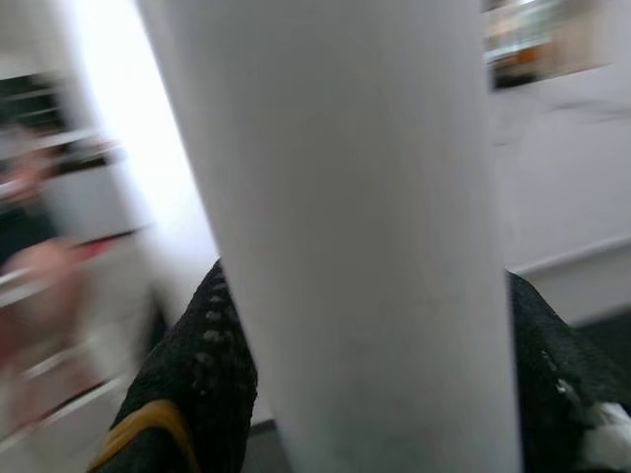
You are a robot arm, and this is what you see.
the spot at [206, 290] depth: 7.4 cm
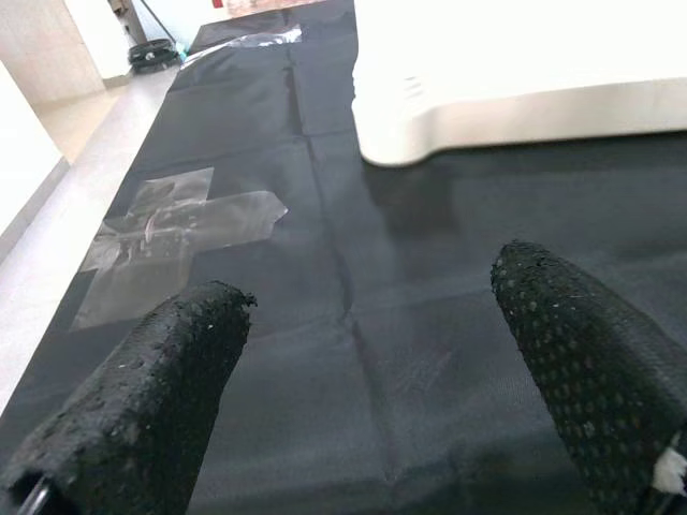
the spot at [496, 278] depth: 10.0 cm
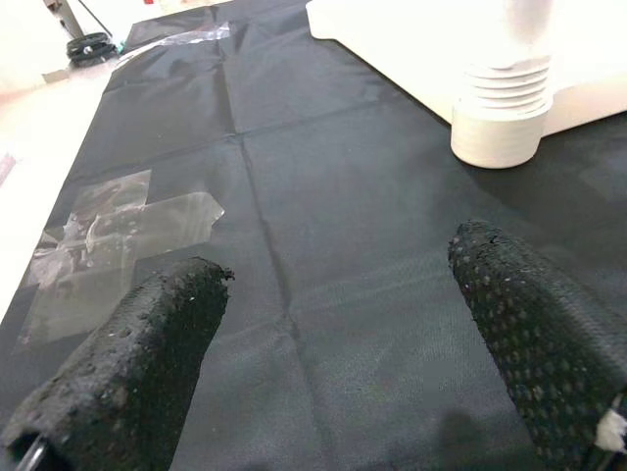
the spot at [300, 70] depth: 41.3 cm
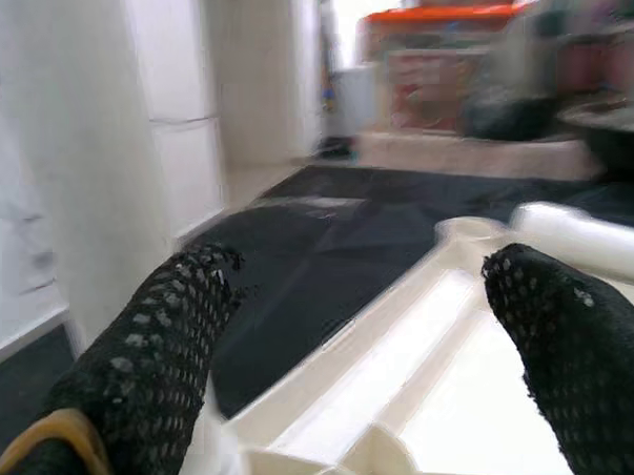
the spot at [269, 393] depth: 23.5 cm
